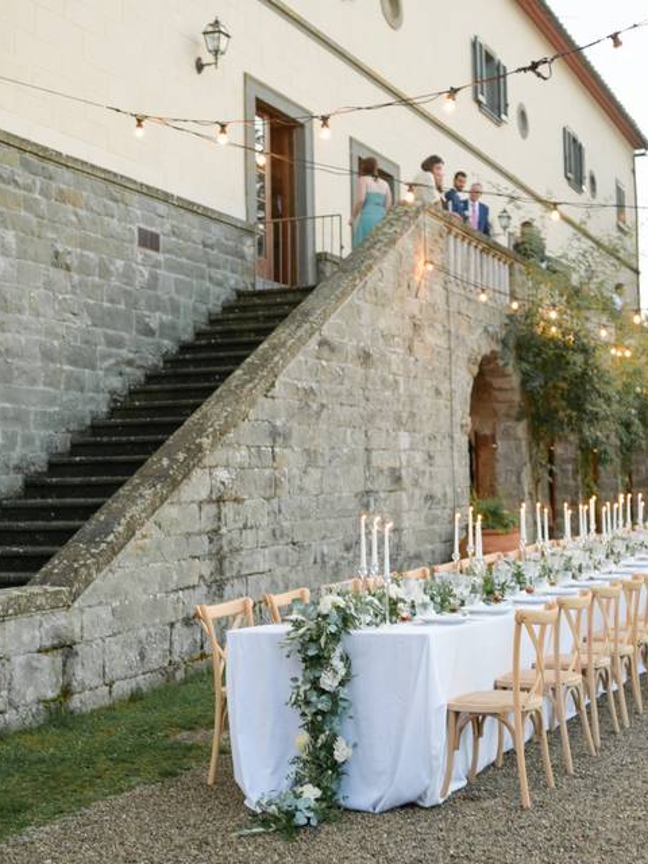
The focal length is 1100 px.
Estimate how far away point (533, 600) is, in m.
6.90
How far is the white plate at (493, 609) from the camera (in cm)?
631.6
